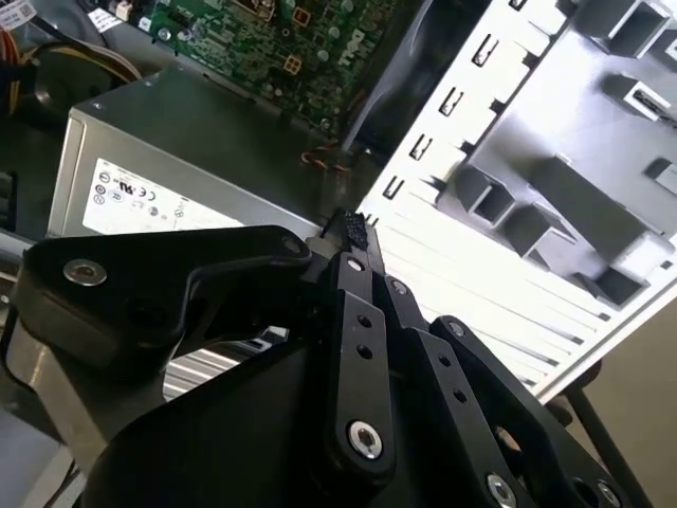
Which is closer to the camera if you compare pixel (371, 373) and pixel (278, 287)?
Answer:
pixel (371, 373)
Is pixel (650, 451) in excess of 400 cm from the lens? (Y/N)
Answer:
N.
Measure how much further back pixel (298, 57) is relative to pixel (158, 399). [centimetres] Number only.
Answer:
24.0
What depth does the camera see pixel (128, 327) at (centimetres)? Number only.
Answer:
6.5
